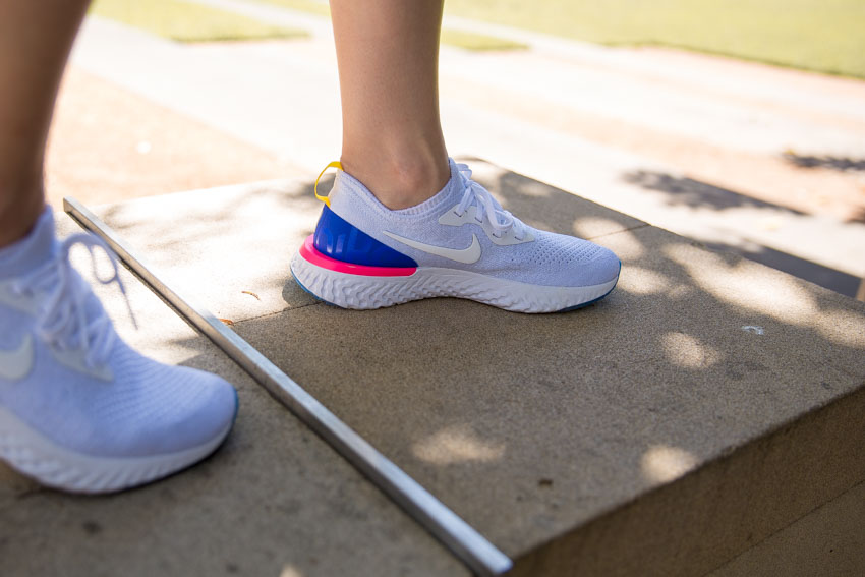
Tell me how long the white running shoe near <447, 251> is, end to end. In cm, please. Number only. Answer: 26.0
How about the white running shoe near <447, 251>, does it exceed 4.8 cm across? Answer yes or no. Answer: Yes.
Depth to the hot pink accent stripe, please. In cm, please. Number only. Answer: 102.4
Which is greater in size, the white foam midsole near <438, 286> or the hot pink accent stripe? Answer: white foam midsole
